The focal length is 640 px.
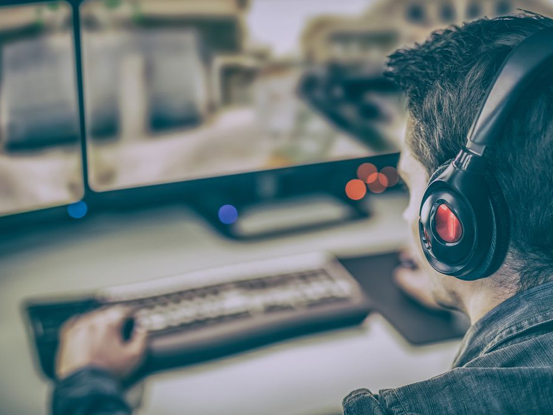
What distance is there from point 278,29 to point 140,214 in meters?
0.50

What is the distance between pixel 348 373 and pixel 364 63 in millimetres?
565

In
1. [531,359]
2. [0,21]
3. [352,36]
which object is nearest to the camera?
[531,359]

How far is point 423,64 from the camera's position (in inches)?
23.1

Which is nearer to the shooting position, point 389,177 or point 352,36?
point 352,36

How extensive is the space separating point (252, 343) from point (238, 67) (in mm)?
440

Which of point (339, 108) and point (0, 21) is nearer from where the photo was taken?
point (0, 21)

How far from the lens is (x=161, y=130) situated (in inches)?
40.1

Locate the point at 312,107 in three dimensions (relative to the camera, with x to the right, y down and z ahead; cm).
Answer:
(6, -18, 114)

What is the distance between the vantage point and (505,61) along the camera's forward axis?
485 mm

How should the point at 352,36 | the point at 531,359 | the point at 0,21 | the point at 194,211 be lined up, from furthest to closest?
1. the point at 194,211
2. the point at 352,36
3. the point at 0,21
4. the point at 531,359

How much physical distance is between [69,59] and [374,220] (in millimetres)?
651

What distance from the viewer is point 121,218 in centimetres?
130

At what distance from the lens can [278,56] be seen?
1.06 meters

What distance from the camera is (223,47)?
40.4 inches

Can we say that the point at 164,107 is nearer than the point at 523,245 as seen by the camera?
No

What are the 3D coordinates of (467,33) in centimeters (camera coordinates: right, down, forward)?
(17, -16, 57)

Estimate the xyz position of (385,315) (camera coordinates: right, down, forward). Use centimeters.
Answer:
(17, 16, 96)

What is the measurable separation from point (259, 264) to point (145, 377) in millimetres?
275

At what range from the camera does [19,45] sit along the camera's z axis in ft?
2.96

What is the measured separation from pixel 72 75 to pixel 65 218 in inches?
11.3

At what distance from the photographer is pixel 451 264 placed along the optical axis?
55 centimetres

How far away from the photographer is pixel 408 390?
1.64 ft
